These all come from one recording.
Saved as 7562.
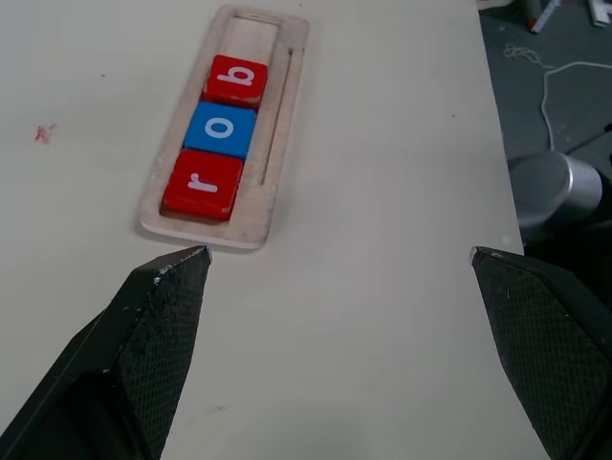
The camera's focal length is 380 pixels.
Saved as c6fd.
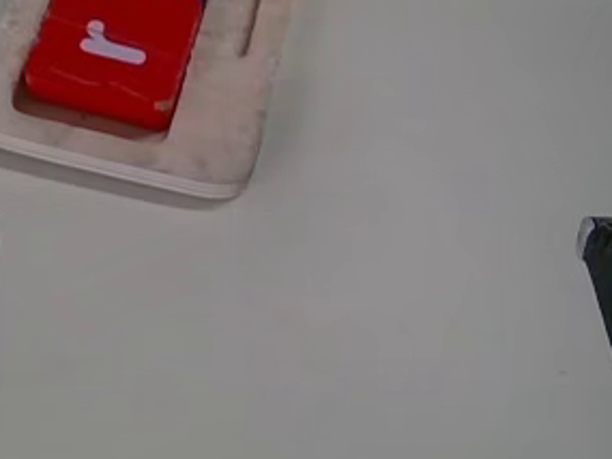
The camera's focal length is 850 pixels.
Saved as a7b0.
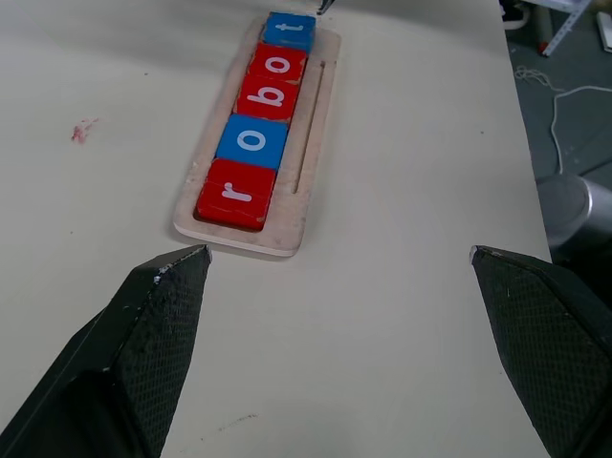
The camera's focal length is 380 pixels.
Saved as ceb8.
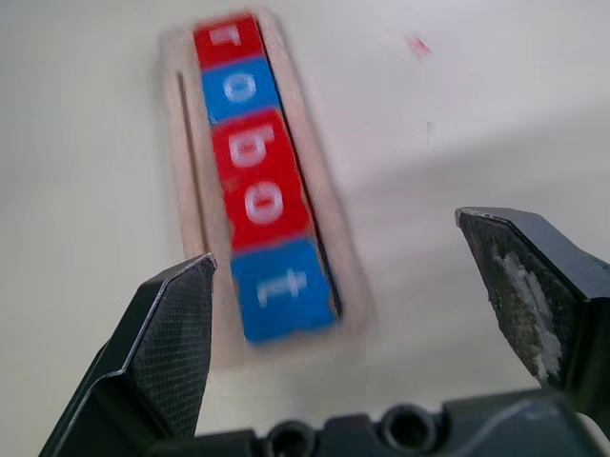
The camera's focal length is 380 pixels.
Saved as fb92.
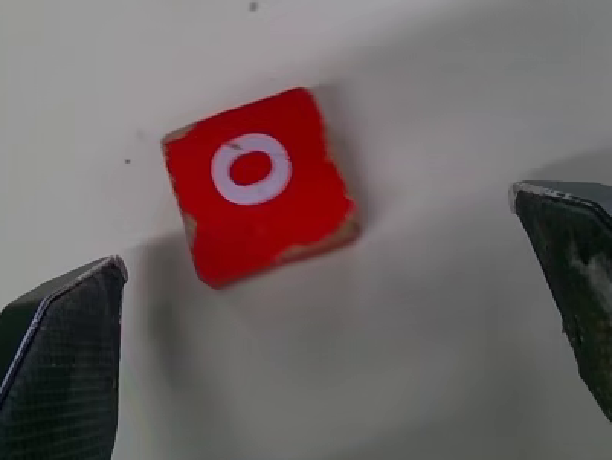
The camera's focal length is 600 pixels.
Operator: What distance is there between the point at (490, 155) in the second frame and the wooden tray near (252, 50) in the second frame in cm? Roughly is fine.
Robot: About 6 cm
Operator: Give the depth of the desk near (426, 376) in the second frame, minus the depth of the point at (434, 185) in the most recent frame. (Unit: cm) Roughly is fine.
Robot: 6 cm
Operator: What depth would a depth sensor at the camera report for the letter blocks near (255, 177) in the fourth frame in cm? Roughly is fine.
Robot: About 14 cm
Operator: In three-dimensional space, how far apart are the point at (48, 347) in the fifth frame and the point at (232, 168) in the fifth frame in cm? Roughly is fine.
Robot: About 5 cm
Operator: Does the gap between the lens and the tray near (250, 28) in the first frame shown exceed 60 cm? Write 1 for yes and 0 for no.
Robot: 0
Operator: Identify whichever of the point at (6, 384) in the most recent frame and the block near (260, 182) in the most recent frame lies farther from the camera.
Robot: The block near (260, 182) in the most recent frame
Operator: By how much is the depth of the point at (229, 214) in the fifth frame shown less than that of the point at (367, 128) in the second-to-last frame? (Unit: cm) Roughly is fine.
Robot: 5 cm
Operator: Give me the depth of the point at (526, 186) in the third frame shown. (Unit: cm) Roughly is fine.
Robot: About 22 cm
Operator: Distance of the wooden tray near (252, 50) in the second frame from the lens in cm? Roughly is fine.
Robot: About 18 cm
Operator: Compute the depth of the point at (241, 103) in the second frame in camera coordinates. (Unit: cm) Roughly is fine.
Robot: About 18 cm
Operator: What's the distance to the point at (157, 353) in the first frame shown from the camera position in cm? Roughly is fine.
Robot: About 7 cm
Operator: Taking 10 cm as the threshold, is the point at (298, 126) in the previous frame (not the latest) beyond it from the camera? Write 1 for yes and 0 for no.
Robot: 1
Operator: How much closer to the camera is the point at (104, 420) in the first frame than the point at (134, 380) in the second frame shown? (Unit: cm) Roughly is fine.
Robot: 9 cm
